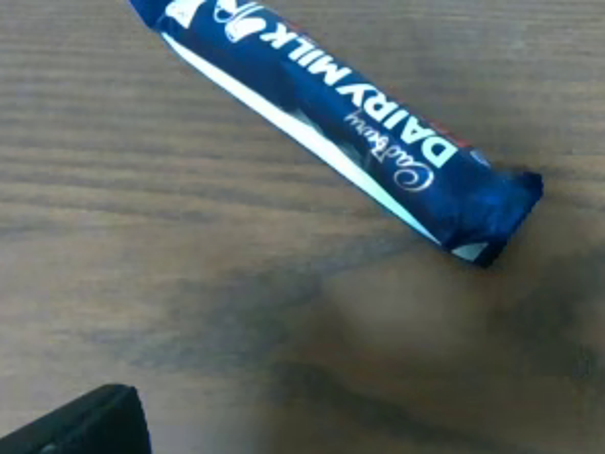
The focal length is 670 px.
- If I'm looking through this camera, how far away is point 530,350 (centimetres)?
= 18.7
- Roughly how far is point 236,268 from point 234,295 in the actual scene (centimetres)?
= 0.8
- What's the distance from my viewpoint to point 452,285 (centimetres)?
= 19.8
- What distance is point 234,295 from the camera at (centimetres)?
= 21.1
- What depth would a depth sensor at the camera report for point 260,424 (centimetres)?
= 19.6
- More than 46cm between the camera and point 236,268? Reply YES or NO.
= NO.
